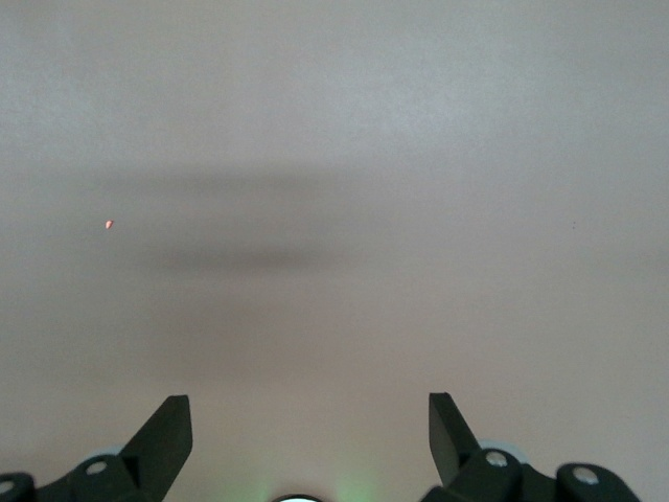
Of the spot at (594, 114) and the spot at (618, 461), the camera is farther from the spot at (618, 461).
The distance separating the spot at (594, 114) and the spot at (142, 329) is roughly 0.71 m.
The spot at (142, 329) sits 0.62 m from the camera.
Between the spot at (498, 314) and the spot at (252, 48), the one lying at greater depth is the spot at (498, 314).
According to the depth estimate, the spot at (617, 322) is 0.60 m from the camera.
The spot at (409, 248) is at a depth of 0.58 m.
